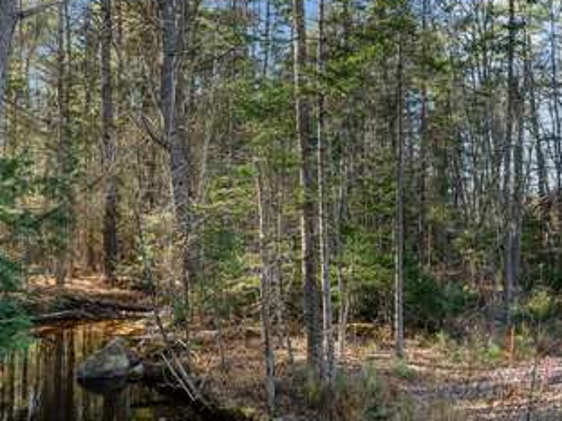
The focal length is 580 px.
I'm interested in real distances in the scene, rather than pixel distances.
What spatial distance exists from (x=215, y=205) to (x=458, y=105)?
497 inches

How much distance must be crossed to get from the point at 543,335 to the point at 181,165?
26.9 feet

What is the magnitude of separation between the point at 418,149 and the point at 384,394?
13359mm

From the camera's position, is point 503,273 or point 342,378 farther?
point 503,273

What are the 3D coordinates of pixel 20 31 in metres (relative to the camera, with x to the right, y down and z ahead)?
(-8.62, -5.91, 20.10)

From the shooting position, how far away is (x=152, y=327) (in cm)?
1323

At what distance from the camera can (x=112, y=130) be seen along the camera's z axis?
17730 mm

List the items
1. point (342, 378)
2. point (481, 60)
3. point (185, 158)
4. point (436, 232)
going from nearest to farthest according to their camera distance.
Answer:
point (342, 378)
point (185, 158)
point (481, 60)
point (436, 232)

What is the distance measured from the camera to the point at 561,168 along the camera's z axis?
19619 mm

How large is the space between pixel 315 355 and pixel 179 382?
2356mm

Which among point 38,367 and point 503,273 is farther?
point 503,273

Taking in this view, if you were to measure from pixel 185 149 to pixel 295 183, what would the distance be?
13.8 ft

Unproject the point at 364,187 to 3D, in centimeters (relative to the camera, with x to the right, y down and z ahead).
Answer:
(192, -52, 1322)

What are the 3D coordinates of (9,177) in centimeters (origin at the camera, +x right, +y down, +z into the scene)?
(-375, -43, 826)

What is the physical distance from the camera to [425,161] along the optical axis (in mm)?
16336

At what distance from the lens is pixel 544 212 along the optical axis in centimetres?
1796

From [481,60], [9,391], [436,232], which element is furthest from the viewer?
[436,232]

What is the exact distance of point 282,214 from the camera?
359 inches

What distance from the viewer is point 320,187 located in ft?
27.6

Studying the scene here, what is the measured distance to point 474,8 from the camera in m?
16.0

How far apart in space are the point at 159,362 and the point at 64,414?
2627 mm

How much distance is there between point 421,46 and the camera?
38.8 feet

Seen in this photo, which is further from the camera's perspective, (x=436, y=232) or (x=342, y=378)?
(x=436, y=232)
